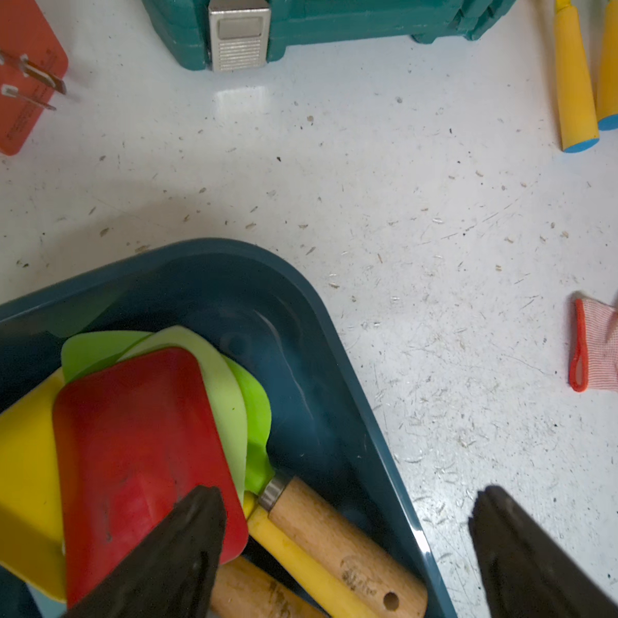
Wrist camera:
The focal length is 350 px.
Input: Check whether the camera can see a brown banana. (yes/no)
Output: no
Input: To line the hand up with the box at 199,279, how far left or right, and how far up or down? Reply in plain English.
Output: About 7.5 cm to the left and 2.1 cm up.
